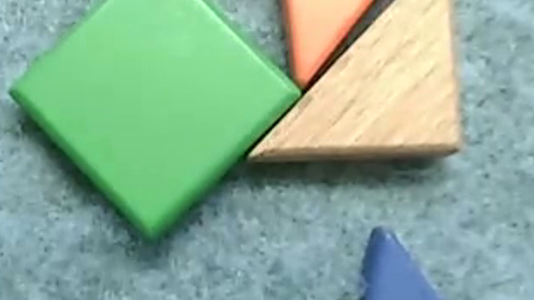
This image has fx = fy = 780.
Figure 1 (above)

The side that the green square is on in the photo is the left.
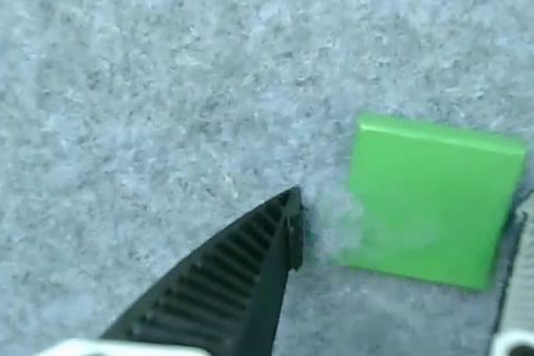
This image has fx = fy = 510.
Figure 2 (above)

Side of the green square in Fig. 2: right.
